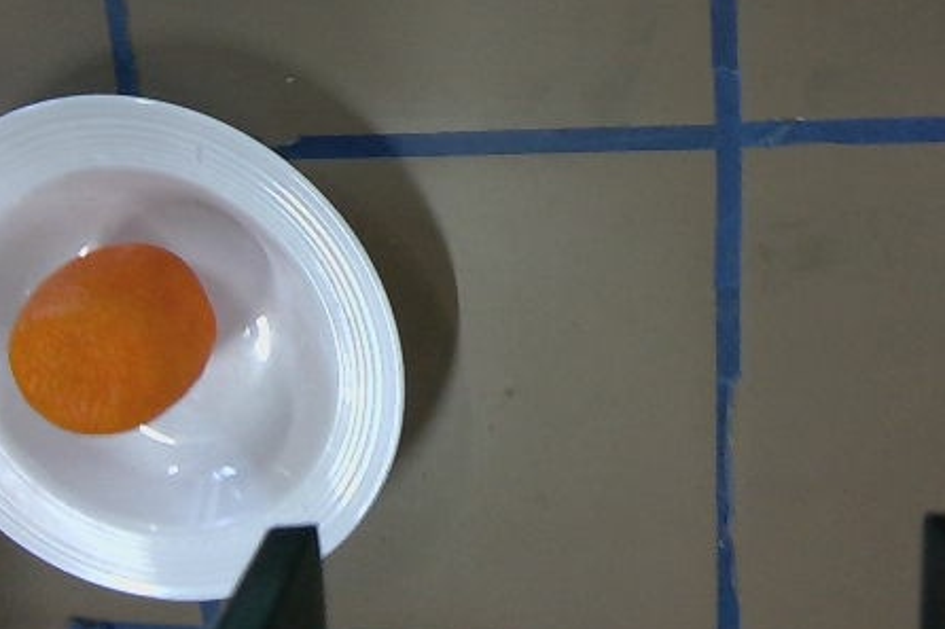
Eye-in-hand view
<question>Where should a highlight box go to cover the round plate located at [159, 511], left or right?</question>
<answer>left</answer>
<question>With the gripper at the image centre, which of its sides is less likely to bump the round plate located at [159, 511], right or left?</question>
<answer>right</answer>
